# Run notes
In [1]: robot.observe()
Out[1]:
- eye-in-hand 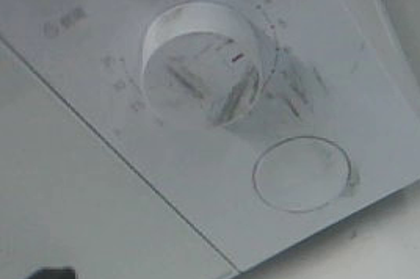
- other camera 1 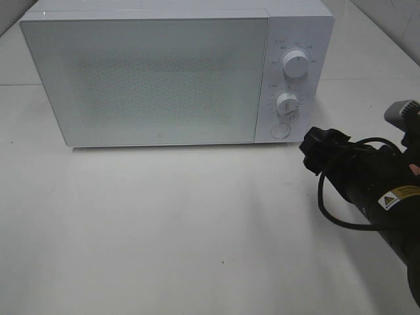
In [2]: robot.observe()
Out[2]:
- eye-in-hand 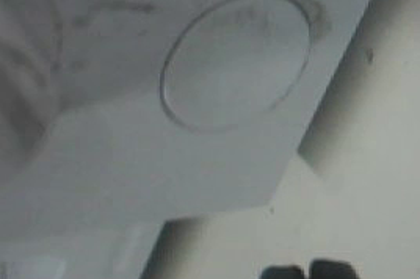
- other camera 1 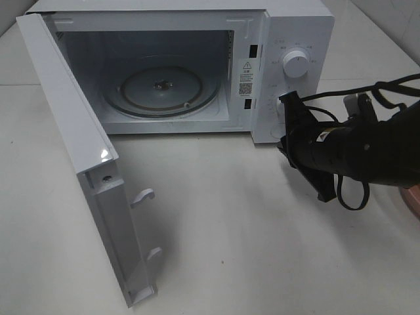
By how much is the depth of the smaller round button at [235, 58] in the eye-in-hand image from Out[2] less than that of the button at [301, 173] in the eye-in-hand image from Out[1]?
123 millimeters.

